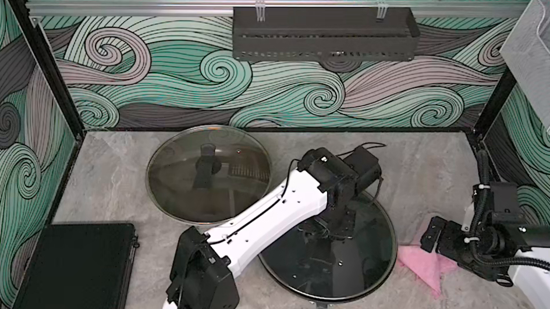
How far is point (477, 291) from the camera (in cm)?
92.0
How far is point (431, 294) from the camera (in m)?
0.918
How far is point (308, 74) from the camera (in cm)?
113.1
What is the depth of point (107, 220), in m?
1.045
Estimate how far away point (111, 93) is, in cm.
118.7
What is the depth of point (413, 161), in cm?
116.8
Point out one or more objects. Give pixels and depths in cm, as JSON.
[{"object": "glass lid of brown pan", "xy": [198, 175], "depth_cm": 91.4}, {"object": "black hard case", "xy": [77, 277], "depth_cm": 88.8}]
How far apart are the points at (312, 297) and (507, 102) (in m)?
0.791
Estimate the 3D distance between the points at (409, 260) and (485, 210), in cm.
30.4
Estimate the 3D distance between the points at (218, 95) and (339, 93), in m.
0.339
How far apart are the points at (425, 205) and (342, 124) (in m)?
0.343
